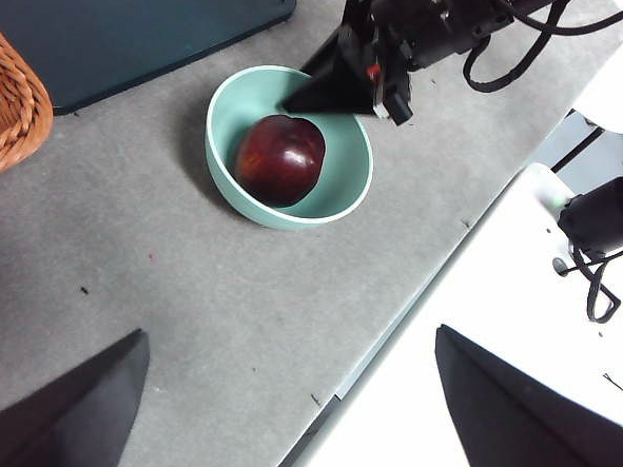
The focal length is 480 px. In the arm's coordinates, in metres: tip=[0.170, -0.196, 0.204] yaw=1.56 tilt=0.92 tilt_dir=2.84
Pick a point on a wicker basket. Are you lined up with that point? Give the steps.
Wicker basket: at (1, 114)
Going straight down, the gripper lands at: (179, 426)
Error right in the image ≈ -0.122 m
Error up in the image ≈ 0.145 m
Image right, in the arm's axes = (cos(yaw), sin(yaw)) = (cos(1.56), sin(1.56)) = (0.011, 1.000)
Image up, in the arm's axes = (-sin(yaw), cos(yaw)) = (-1.000, 0.011)
Move = error right × image right + error up × image up = -0.122 × (0.011, 1.000) + 0.145 × (-1.000, 0.011) = (-0.146, -0.120) m
Target = tip + move = (0.170, -0.196) + (-0.146, -0.120) = (0.024, -0.316) m
Distance to move = √((-0.146)² + (-0.120)²) = 0.189 m
Lined up (within 0.02 m)? 0.189 ≥ 0.02, so no
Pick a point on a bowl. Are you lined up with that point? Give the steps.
Bowl: at (251, 95)
Going straight down, the gripper lands at: (179, 426)
Error right in the image ≈ 0.019 m
Error up in the image ≈ 0.218 m
Image right, in the arm's axes = (cos(yaw), sin(yaw)) = (cos(1.56), sin(1.56)) = (0.011, 1.000)
Image up, in the arm's axes = (-sin(yaw), cos(yaw)) = (-1.000, 0.011)
Move = error right × image right + error up × image up = 0.019 × (0.011, 1.000) + 0.218 × (-1.000, 0.011) = (-0.218, 0.021) m
Target = tip + move = (0.170, -0.196) + (-0.218, 0.021) = (-0.048, -0.175) m
Distance to move = √((-0.218)² + 0.021²) = 0.219 m
Lined up (within 0.02 m)? 0.219 ≥ 0.02, so no
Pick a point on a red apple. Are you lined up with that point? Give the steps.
Red apple: at (281, 151)
Going straight down, the gripper lands at: (179, 426)
Error right in the image ≈ 0.036 m
Error up in the image ≈ 0.160 m
Image right, in the arm's axes = (cos(yaw), sin(yaw)) = (cos(1.56), sin(1.56)) = (0.011, 1.000)
Image up, in the arm's axes = (-sin(yaw), cos(yaw)) = (-1.000, 0.011)
Move = error right × image right + error up × image up = 0.036 × (0.011, 1.000) + 0.160 × (-1.000, 0.011) = (-0.160, 0.038) m
Target = tip + move = (0.170, -0.196) + (-0.160, 0.038) = (0.010, -0.158) m
Distance to move = √((-0.160)² + 0.038²) = 0.164 m
Lined up (within 0.02 m)? 0.164 ≥ 0.02, so no
